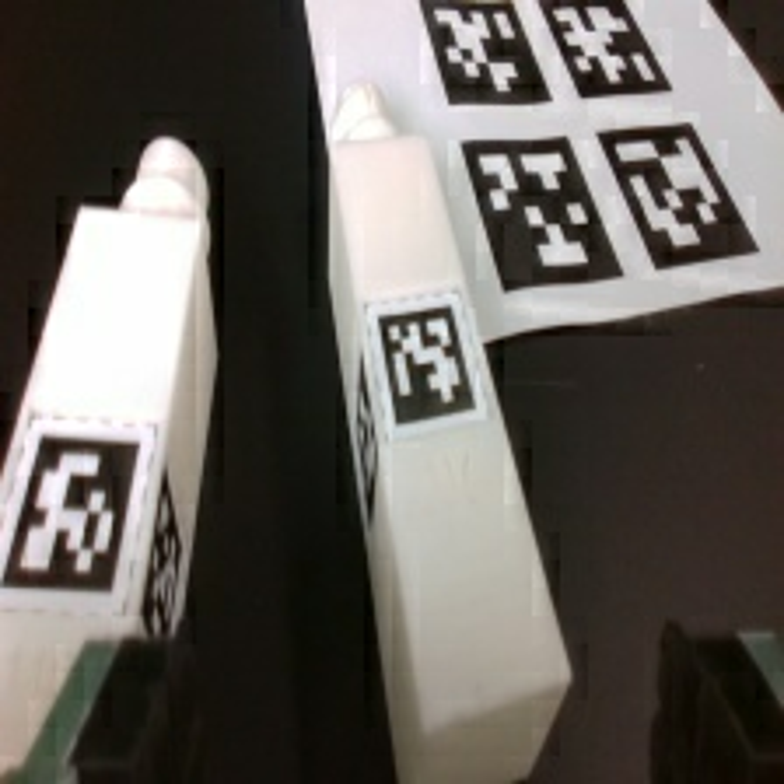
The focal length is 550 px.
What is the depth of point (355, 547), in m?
0.15
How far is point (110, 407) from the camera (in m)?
0.12
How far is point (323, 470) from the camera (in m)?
0.16
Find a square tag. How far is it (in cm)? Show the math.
Position in the image: (425, 365)
Edges: (375, 373), (474, 352)
Apparent span = √((474 - 375)² + (373 - 352)²) = 101 px
True span ≈ 2.5 cm
Distance from the camera = focal length · true span / apparent span = 550 · 2.5 / 101 = 13.6 cm
